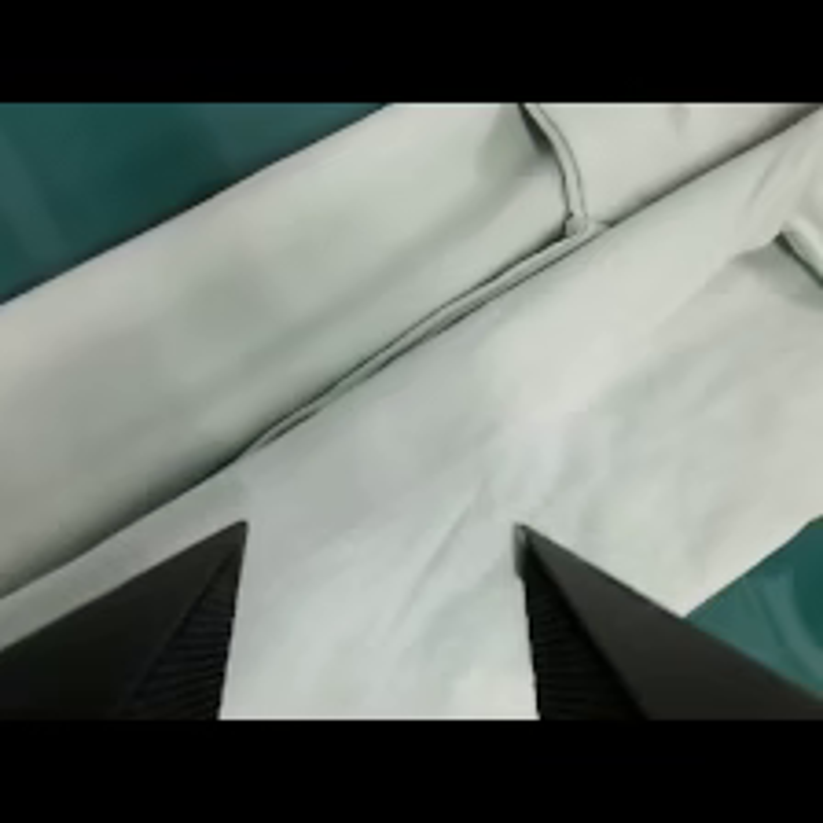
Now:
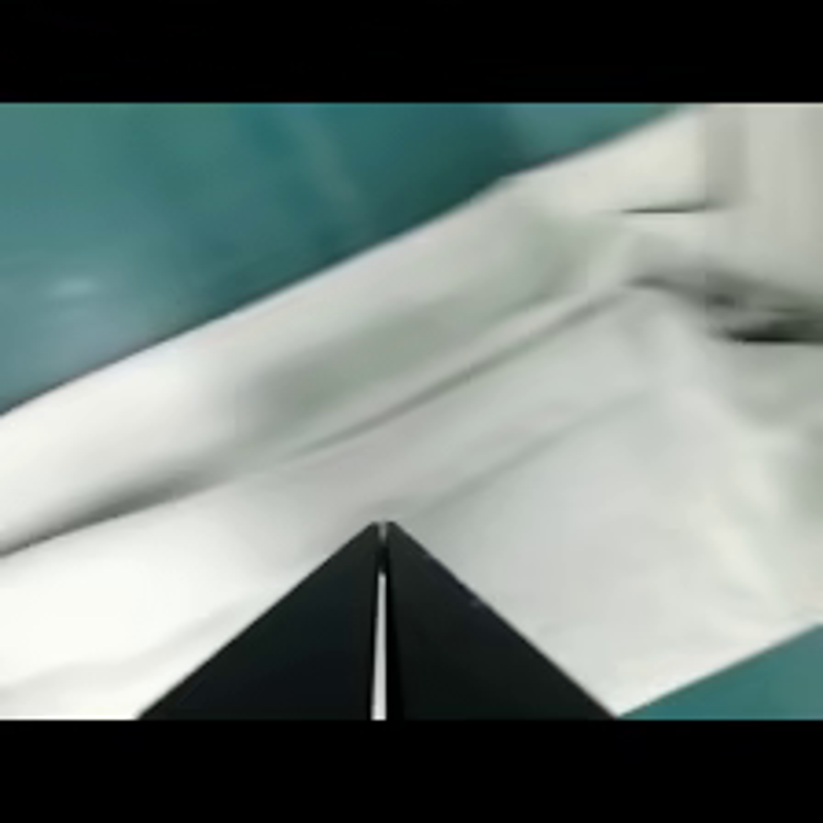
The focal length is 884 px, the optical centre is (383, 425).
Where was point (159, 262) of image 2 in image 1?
out of view
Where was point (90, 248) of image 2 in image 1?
out of view
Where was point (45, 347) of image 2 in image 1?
out of view
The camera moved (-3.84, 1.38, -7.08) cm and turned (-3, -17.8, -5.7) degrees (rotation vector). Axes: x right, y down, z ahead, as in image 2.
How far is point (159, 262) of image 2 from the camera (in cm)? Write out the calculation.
Match in image 1: out of view, so can't triangulate
Depth ≈ 28.8 cm
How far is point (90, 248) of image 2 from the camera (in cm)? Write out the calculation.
Match in image 1: out of view, so can't triangulate
Depth ≈ 28.7 cm
